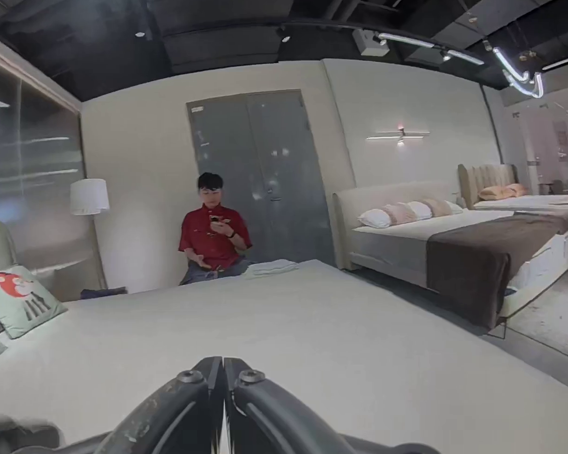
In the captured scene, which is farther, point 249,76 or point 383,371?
point 249,76

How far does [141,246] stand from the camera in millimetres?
2684

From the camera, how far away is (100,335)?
26.94 inches

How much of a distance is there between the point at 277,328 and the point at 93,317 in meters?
0.84

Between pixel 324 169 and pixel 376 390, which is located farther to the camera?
pixel 324 169

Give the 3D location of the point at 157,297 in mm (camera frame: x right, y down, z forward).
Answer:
(-606, 339, 1144)

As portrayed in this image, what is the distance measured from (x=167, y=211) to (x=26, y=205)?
60.79 inches

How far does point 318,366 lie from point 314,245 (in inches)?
108.09

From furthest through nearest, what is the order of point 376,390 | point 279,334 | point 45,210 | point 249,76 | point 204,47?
point 249,76
point 204,47
point 45,210
point 279,334
point 376,390

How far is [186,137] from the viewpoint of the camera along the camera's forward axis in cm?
283.8

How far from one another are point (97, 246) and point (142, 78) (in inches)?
87.34

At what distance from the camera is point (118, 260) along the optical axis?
261.3cm

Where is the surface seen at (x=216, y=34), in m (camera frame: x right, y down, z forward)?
(-0.581, -2.057, 2.264)

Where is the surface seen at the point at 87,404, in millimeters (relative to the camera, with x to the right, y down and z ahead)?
(-371, 352, 334)

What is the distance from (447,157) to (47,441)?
4.76 m

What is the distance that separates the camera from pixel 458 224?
2036 millimetres

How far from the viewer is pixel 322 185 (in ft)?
10.53

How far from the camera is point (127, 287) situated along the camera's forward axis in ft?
8.62

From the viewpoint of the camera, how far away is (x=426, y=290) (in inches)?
73.77

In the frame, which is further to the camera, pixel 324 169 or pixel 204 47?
pixel 324 169

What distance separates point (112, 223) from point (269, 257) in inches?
75.48

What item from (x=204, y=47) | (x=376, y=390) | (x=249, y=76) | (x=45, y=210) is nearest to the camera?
(x=376, y=390)

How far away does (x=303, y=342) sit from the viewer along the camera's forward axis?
0.59 m
